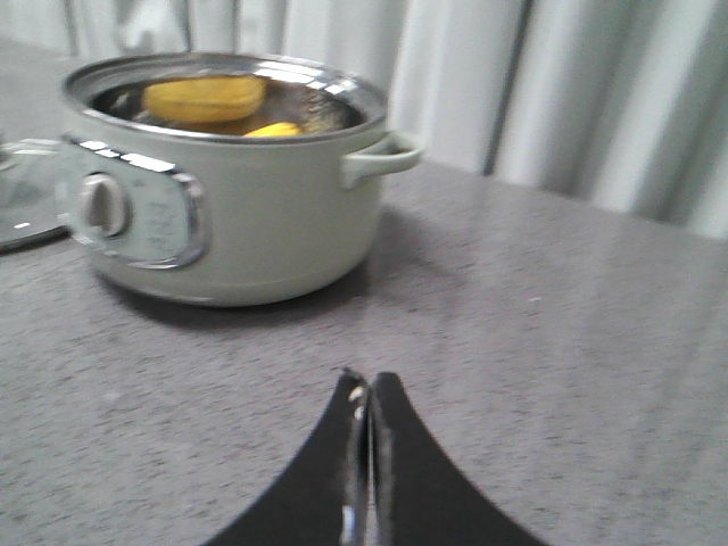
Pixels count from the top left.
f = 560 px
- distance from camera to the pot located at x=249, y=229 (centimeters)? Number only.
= 35.1
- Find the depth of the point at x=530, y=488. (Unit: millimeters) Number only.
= 299
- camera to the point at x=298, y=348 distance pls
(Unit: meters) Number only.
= 0.376
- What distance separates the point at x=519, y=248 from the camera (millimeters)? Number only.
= 540
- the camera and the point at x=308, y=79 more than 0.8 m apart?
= no
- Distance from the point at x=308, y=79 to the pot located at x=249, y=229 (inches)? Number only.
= 8.1
